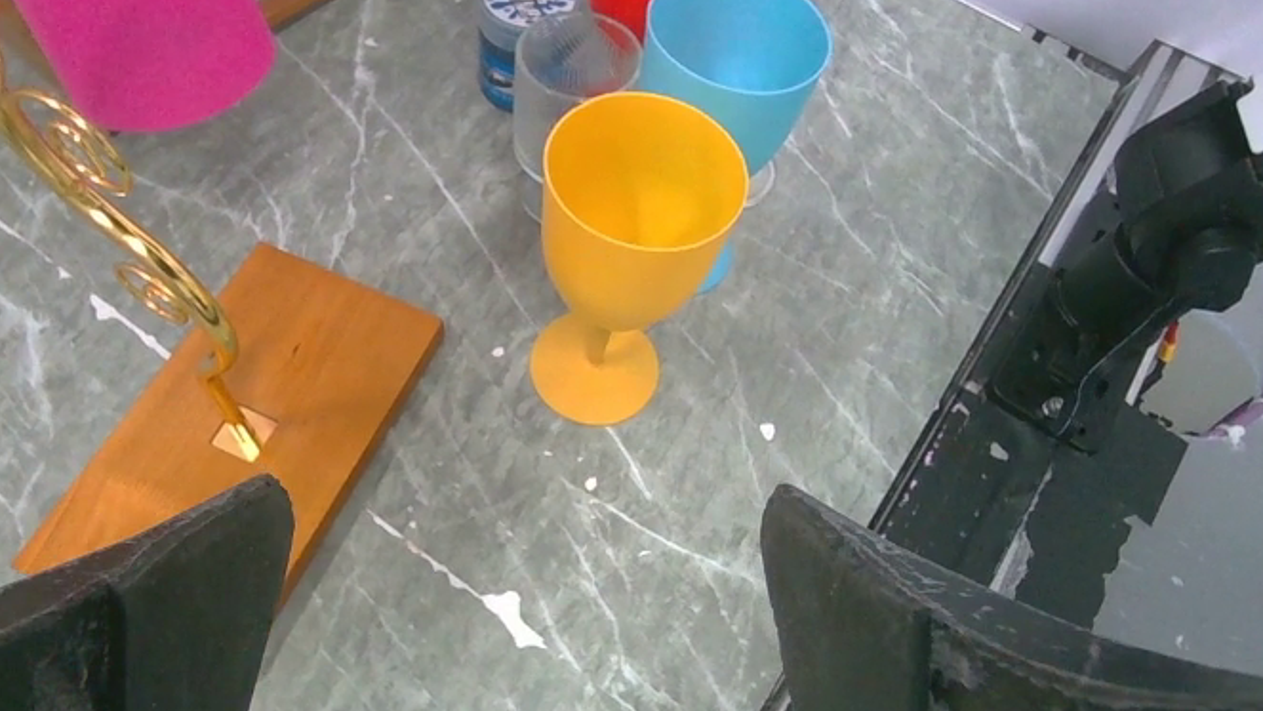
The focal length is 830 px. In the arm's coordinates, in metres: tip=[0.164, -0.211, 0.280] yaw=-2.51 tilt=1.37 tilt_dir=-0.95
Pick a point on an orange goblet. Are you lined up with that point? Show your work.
Orange goblet: pixel (641, 157)
Going straight down, the gripper lands at: (495, 697)
Error right in the picture ≈ 0.053 m
Error up in the picture ≈ 0.215 m
Picture right, in the arm's axes = (cos(yaw), sin(yaw)) = (cos(-2.51), sin(-2.51)) = (-0.807, -0.590)
Picture up, in the arm's axes = (-sin(yaw), cos(yaw)) = (0.590, -0.807)
Move = error right · picture right + error up · picture up = 0.053 · (-0.807, -0.590) + 0.215 · (0.590, -0.807) = (0.084, -0.205) m
Target = tip + move = (0.164, -0.211) + (0.084, -0.205) = (0.248, -0.416) m
Length of the move = √(0.084² + (-0.205)²) = 0.222 m
Lined up (within 0.02 m)? 0.222 ≥ 0.02, so no
